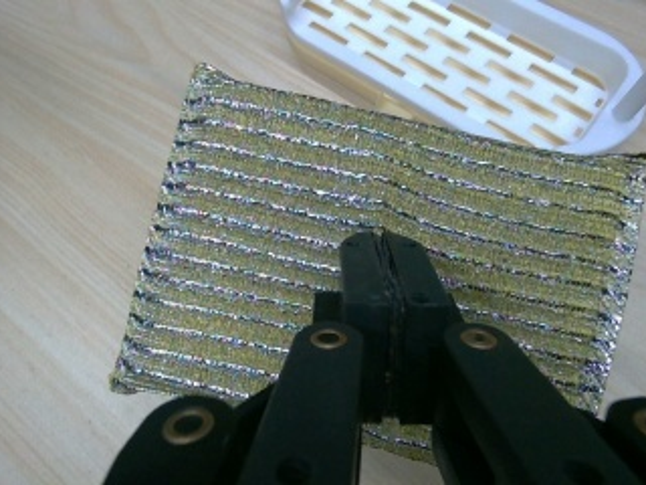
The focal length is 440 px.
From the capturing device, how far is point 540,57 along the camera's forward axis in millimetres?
187

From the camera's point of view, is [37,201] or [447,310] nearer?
[447,310]

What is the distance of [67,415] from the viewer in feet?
0.575

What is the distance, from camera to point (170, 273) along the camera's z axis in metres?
0.132

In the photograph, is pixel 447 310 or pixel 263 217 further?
pixel 263 217

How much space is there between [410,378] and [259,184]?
0.079m

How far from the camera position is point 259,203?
13.4 centimetres

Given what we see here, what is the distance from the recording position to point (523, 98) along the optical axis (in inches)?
7.14

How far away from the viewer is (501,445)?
2.03 inches

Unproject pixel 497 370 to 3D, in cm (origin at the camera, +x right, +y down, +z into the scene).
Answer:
(2.5, 1.9, 6.3)

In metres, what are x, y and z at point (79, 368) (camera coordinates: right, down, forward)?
(-0.099, 0.051, 0.181)

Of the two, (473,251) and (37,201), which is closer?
(473,251)

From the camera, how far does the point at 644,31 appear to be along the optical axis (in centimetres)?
20.0

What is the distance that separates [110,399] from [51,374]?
2.8cm

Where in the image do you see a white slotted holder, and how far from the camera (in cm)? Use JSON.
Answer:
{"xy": [477, 69], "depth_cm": 18.9}

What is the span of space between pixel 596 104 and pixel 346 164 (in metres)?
0.118

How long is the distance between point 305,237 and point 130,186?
0.116 m

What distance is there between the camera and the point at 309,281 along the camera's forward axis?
126 mm
